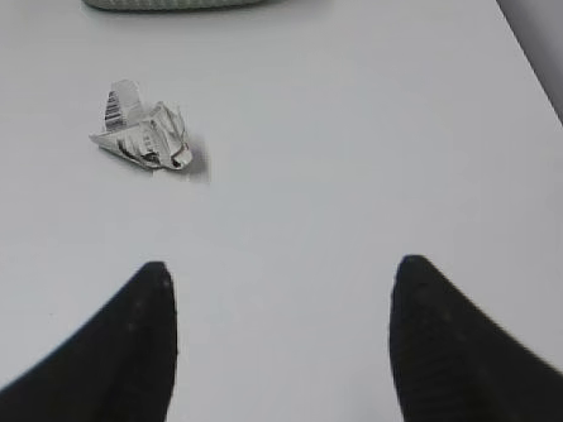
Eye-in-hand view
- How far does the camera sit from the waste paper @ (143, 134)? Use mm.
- 419 mm
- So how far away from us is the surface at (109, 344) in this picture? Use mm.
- 88 mm
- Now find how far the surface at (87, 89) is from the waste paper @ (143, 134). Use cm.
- 8.4 cm
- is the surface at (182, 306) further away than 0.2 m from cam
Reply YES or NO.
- YES
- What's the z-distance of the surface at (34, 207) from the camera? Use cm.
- 40.7 cm
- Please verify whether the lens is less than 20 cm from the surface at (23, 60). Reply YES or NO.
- NO
